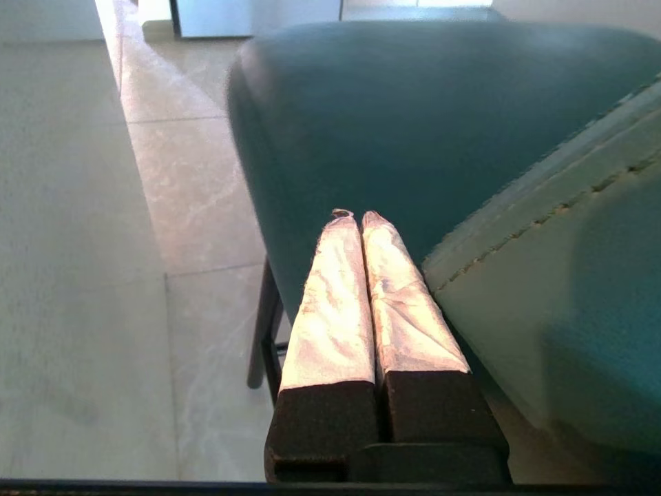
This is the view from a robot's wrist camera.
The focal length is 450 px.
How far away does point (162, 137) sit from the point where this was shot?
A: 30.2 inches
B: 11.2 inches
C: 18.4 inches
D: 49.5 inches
D
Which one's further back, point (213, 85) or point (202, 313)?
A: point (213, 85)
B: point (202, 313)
A
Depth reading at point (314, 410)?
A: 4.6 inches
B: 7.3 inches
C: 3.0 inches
C
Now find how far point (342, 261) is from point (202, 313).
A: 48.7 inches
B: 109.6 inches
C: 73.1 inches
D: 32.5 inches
D
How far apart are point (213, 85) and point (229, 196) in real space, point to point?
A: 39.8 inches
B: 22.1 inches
B
